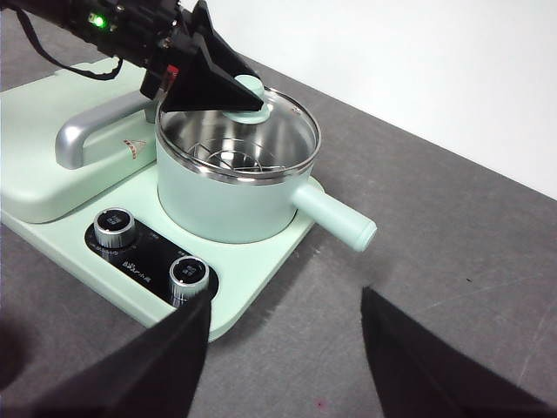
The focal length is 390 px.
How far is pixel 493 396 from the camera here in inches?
2.69

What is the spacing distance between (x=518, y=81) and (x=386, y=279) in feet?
1.32

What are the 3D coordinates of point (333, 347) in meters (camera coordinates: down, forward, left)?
(0.140, 0.392, -0.048)

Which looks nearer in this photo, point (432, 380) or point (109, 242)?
point (432, 380)

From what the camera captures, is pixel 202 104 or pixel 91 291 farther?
pixel 91 291

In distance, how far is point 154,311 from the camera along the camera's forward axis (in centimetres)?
32.0

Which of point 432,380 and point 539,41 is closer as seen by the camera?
point 432,380

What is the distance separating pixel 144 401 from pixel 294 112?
1.195 ft

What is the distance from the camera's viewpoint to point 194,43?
31.6 cm

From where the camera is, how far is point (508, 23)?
0.58 m

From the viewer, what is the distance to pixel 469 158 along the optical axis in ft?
2.34

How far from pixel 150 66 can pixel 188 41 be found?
36 millimetres

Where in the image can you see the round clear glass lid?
[236,131]

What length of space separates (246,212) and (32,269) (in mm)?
218

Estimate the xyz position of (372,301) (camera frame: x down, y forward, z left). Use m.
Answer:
(0.026, 0.110, -0.025)

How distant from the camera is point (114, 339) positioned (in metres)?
0.35

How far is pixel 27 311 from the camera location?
1.158 ft

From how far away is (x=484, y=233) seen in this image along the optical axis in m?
0.57
